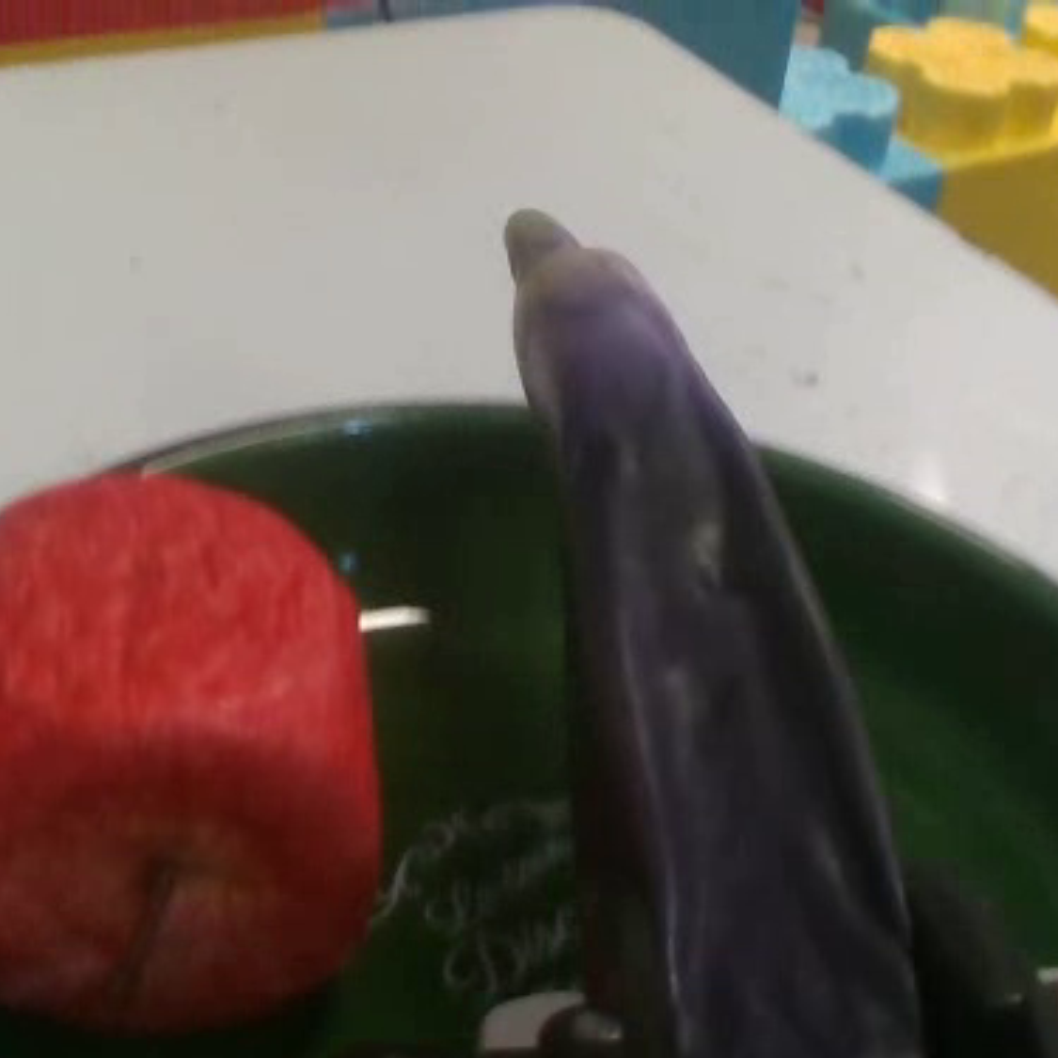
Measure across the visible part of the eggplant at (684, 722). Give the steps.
Real span: about 3.0 cm
Edge pixels: (572, 735), (855, 704)
Span in pixels = sqrt((855 - 572)^2 + (735 - 704)^2) = 285 px
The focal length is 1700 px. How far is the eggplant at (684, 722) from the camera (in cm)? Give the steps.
Distance from the camera = focal length * real span / span in pixels = 1700 * 3.0 / 285 = 17.9 cm
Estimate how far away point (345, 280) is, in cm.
42.9
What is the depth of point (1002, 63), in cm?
115.8
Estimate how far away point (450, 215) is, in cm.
46.0
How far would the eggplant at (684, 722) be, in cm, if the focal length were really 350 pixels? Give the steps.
Distance from the camera = focal length * real span / span in pixels = 350 * 3.0 / 285 = 3.7 cm
